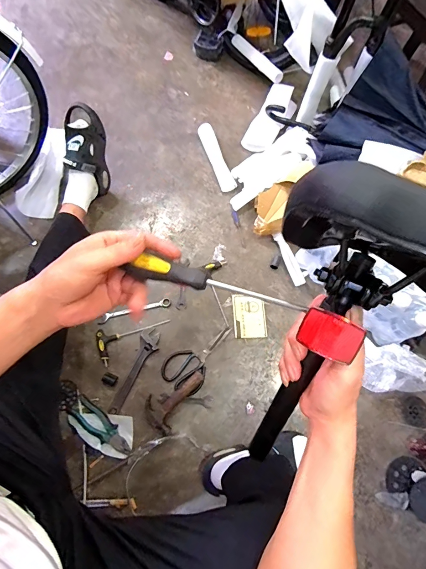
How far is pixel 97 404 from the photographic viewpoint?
33.96 inches

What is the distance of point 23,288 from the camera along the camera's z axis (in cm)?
34.1

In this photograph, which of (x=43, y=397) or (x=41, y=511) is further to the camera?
(x=43, y=397)

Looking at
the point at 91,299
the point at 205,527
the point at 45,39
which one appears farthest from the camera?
the point at 45,39

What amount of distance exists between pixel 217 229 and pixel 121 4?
1119mm

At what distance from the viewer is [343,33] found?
884 millimetres

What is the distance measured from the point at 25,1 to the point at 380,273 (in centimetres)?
175.3

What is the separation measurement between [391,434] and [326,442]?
69.7 centimetres

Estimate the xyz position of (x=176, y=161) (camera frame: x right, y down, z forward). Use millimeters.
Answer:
(-128, -427, 1156)

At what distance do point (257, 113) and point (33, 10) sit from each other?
1046 mm

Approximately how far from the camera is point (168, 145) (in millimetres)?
1183

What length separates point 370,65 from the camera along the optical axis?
3.085 feet

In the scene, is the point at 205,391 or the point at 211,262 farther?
the point at 211,262

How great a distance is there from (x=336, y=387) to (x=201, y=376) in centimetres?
58.6

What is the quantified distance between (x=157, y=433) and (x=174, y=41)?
1440mm

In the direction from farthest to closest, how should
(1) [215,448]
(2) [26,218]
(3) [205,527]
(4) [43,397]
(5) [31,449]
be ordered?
(2) [26,218] > (1) [215,448] > (4) [43,397] > (5) [31,449] > (3) [205,527]

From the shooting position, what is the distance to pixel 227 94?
4.128 ft

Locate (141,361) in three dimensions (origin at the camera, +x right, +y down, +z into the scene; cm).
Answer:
(-19.4, 20.9, 90.2)

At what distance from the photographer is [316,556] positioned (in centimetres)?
29.8

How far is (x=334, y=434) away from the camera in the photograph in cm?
32.9

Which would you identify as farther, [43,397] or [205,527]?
[43,397]

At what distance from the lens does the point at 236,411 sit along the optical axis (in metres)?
0.88

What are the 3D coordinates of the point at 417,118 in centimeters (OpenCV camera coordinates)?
(57.2, -46.4, 92.8)
